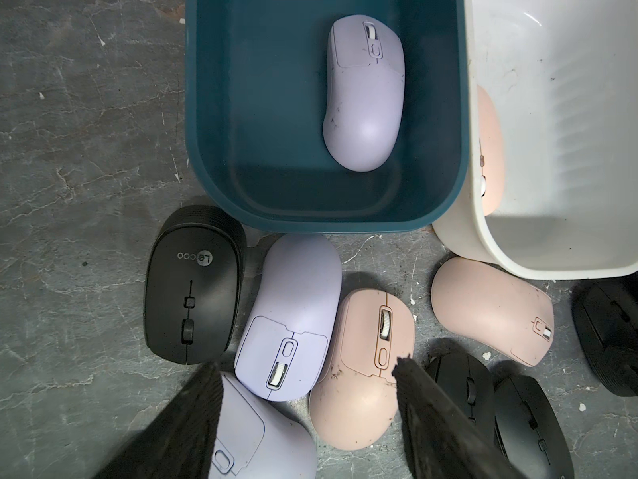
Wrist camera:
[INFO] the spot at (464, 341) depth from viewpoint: 24 cm
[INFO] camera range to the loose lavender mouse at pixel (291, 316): 17 cm
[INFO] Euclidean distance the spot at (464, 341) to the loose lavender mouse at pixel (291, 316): 16 cm
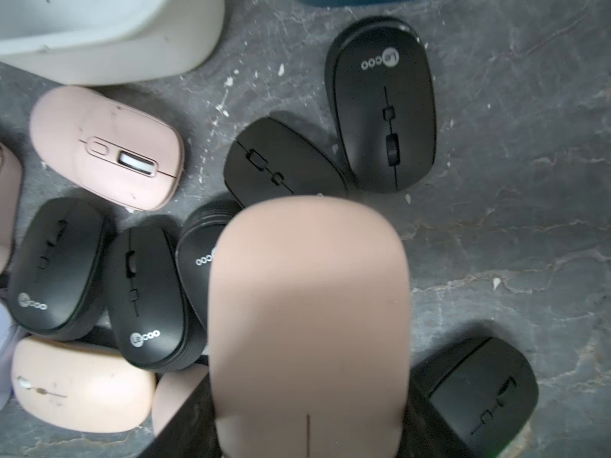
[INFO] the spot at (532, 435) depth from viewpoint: 18 cm
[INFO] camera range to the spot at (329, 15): 17 cm
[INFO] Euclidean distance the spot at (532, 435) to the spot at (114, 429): 30 cm
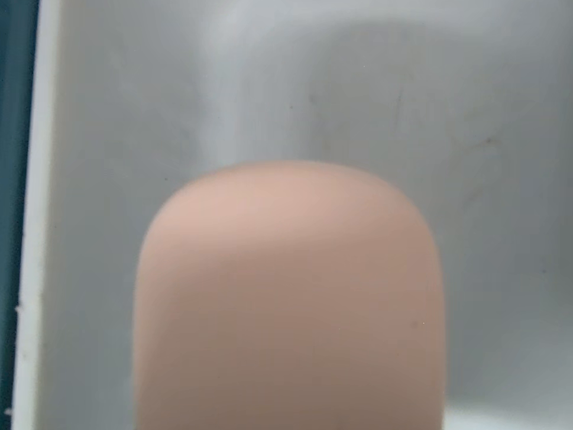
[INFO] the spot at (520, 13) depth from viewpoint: 11 cm
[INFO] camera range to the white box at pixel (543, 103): 12 cm
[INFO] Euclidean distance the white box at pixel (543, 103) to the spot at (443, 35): 3 cm
